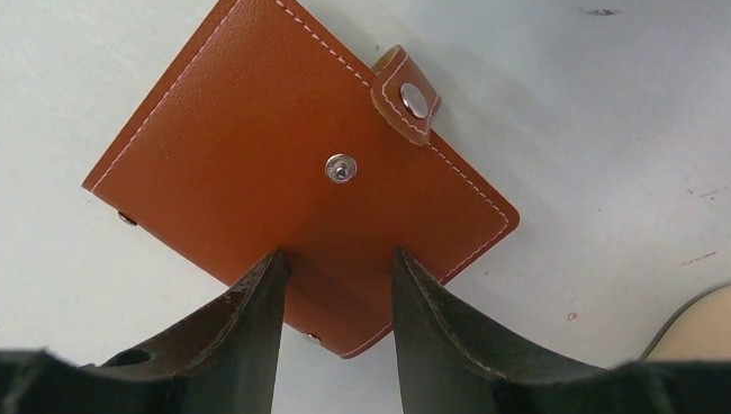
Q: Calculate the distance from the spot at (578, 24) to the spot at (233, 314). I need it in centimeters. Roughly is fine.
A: Roughly 14 centimetres.
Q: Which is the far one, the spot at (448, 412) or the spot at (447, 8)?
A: Probably the spot at (447, 8).
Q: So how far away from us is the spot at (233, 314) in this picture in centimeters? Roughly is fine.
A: Roughly 9 centimetres.
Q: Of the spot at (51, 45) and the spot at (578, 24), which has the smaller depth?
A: The spot at (51, 45), it seems.
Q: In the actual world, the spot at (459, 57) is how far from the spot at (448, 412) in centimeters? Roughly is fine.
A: They're about 11 centimetres apart.
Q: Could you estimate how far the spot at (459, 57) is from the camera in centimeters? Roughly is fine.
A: Roughly 15 centimetres from the viewpoint.
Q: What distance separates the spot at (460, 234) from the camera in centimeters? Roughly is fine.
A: 15 centimetres from the camera.
